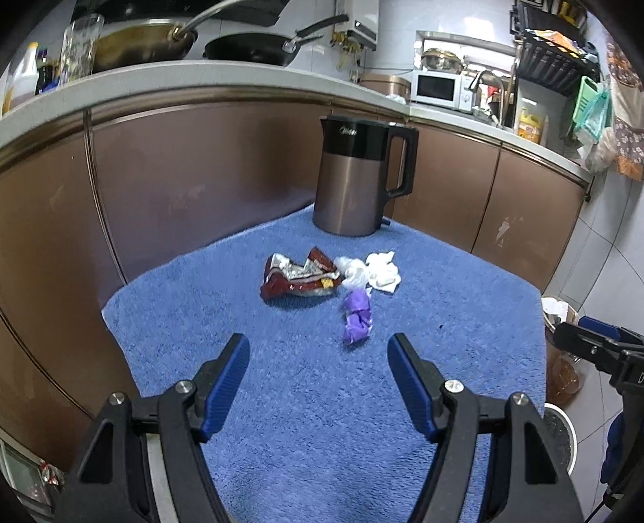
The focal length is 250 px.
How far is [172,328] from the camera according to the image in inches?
10.72

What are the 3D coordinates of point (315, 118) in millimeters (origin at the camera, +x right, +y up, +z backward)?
(-15, 361, -556)

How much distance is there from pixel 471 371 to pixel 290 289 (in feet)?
0.847

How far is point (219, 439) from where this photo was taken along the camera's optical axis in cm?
17.0

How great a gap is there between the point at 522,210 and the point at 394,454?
3.701ft

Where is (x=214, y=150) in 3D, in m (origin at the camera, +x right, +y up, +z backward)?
(-0.192, 0.201, -0.385)

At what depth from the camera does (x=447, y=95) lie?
1179mm

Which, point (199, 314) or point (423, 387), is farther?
point (199, 314)

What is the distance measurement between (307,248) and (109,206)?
0.357 metres

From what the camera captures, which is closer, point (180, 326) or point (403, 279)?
point (180, 326)

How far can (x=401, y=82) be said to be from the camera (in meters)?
1.143

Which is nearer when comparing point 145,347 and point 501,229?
point 145,347

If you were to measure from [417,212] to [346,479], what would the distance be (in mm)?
1198

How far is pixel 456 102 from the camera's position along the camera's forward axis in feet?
3.788

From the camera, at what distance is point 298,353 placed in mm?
267

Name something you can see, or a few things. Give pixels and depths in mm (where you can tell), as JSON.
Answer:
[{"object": "clear plastic scrap", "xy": [351, 273]}, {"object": "crumpled red snack wrapper", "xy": [296, 277], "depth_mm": 362}, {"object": "white tissue", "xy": [383, 271], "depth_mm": 383}, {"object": "blue towel-covered table", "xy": [306, 403], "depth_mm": 215}, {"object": "purple wad", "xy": [357, 315], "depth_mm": 288}]

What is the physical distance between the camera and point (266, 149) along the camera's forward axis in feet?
1.572

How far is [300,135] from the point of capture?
541 millimetres
